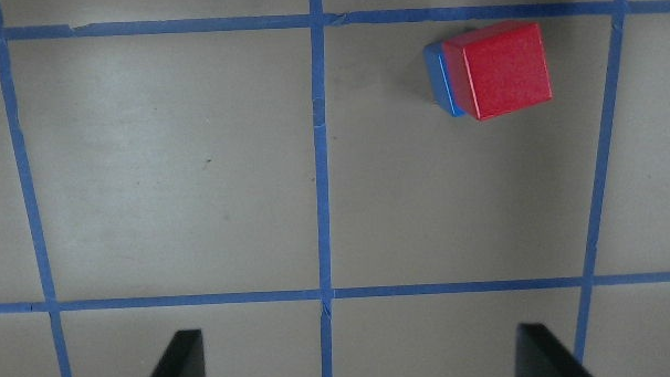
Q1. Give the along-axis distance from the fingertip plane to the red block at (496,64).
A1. 179 mm

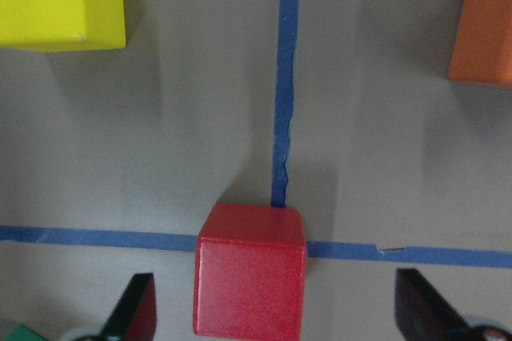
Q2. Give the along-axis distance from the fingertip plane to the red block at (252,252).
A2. 16 mm

